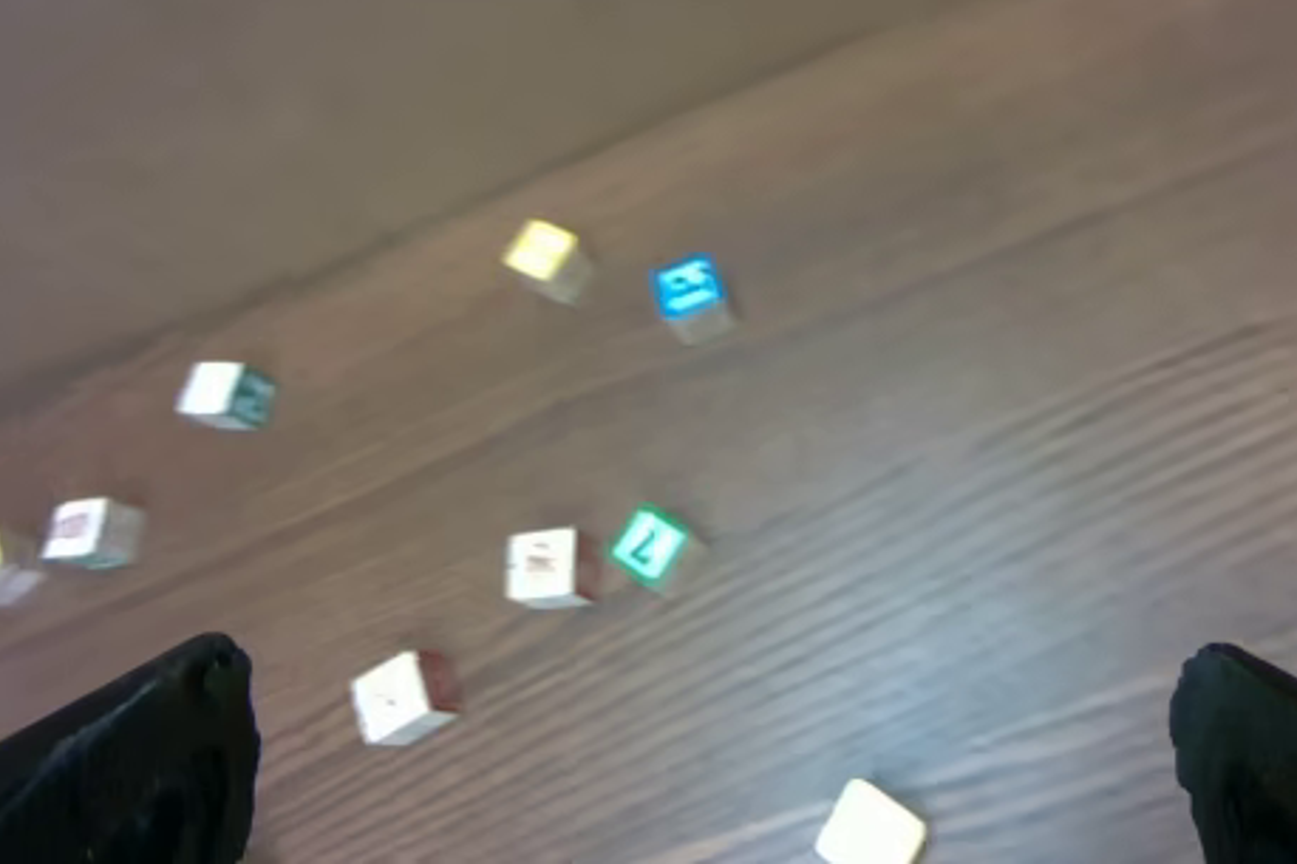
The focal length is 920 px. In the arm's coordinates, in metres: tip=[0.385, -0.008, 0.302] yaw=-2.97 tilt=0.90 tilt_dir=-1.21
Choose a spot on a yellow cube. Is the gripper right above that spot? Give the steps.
Yellow cube: pixel (547, 256)
Where the gripper would land: (921, 765)
Gap right in the picture: about -0.174 m
Gap up in the picture: about 0.246 m
Picture right, in the arm's axes = (cos(yaw), sin(yaw)) = (cos(-2.97), sin(-2.97)) = (-0.985, -0.171)
Picture up, in the arm's axes = (-sin(yaw), cos(yaw)) = (0.171, -0.985)
Move = gap right * picture right + gap up * picture up = -0.174 * (-0.985, -0.171) + 0.246 * (0.171, -0.985) = (0.213, -0.213) m
New position = tip + move = (0.385, -0.008) + (0.213, -0.213) = (0.598, -0.221) m
Distance to move = sqrt(0.213^2 + (-0.213)^2) = 0.301 m
Lined up (within 0.02 m)? 0.301 >= 0.02, so no
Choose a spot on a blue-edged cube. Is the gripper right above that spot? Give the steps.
Blue-edged cube: pixel (692, 287)
Where the gripper would land: (921, 765)
Gap right in the picture: about -0.093 m
Gap up in the picture: about 0.216 m
Picture right, in the arm's axes = (cos(yaw), sin(yaw)) = (cos(-2.97), sin(-2.97)) = (-0.985, -0.171)
Picture up, in the arm's axes = (-sin(yaw), cos(yaw)) = (0.171, -0.985)
Move = gap right * picture right + gap up * picture up = -0.093 * (-0.985, -0.171) + 0.216 * (0.171, -0.985) = (0.129, -0.197) m
New position = tip + move = (0.385, -0.008) + (0.129, -0.197) = (0.514, -0.205) m
Distance to move = sqrt(0.129^2 + (-0.197)^2) = 0.235 m
Lined up (within 0.02 m)? 0.235 >= 0.02, so no
